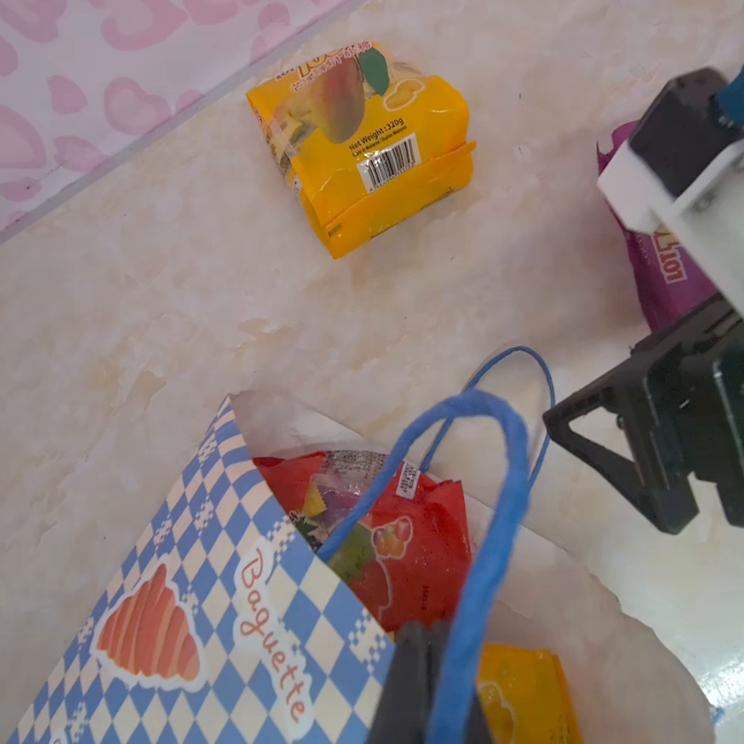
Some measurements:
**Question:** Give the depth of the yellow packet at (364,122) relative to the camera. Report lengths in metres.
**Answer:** 0.342 m

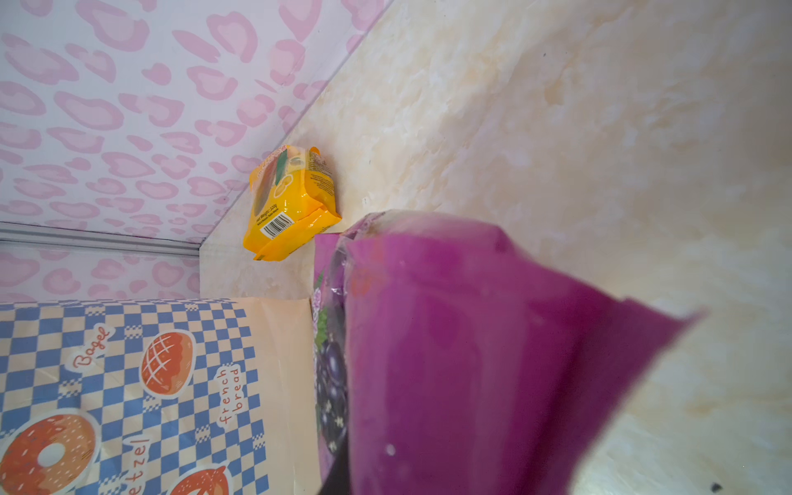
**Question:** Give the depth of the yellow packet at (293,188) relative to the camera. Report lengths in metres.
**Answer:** 0.348 m

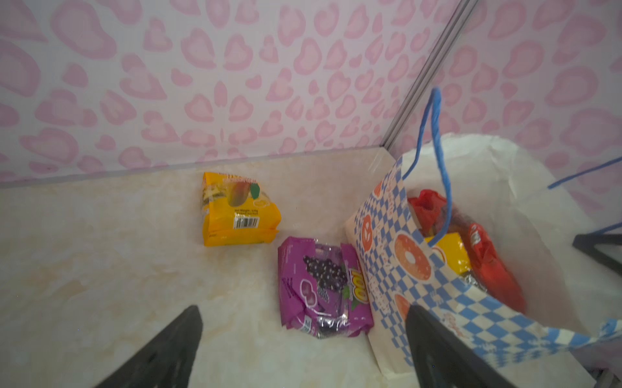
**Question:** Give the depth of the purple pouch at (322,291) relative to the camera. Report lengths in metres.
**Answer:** 0.345 m

